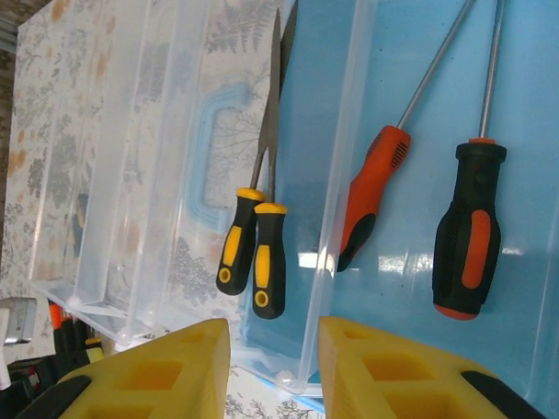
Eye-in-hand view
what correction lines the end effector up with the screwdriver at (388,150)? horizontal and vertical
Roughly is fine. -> Right 74 mm, up 4 mm
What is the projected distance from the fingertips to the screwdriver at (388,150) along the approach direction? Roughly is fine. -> ~146 mm
